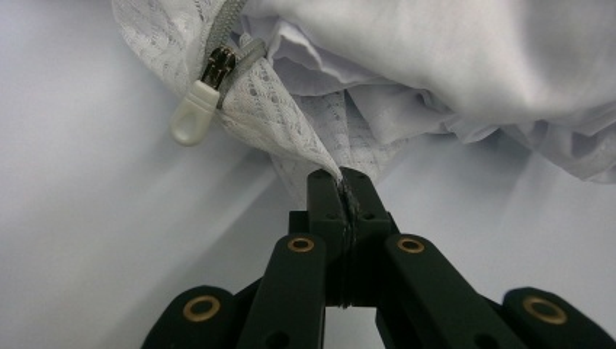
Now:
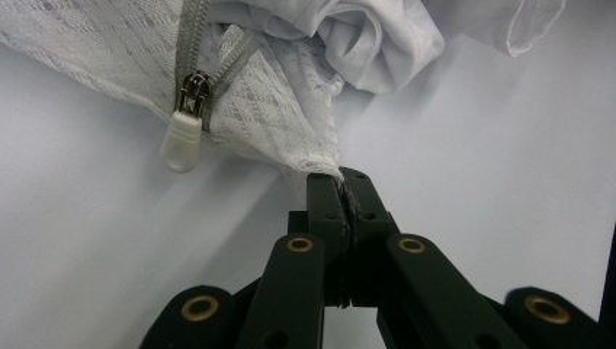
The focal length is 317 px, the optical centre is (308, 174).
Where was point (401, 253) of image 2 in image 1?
on the gripper
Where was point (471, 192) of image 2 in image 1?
[541, 238]
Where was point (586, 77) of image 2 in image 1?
out of view
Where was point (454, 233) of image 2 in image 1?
[524, 277]
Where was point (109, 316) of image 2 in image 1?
hidden
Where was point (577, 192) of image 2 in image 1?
out of view
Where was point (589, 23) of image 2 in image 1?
out of view
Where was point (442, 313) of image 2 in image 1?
on the gripper
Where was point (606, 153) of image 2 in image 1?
out of view
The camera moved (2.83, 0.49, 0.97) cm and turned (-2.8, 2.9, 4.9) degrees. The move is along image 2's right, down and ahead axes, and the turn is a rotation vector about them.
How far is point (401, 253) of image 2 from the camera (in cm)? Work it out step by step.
In image 1: it moves with the camera, so can't triangulate
Estimated depth ≈ 6.4 cm
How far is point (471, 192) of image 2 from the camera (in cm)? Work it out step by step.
In image 1: (541, 238)
Lens distortion: small
Without the rotation = (541, 238) rotated by (2.8, -2.9, -4.9) degrees = (519, 202)
Parallax in x = 519 - 471 = 48 px
Pixels from centre = 519 - 308 = 211 px
Depth = (focal length × move right - pixels from centre × move ahead) / parallax = (317 × 2.83 - 211 × 0.97) / 48 = (897.11 - 204.67) / 48 = 692.44 / 48 = 14.4 cm
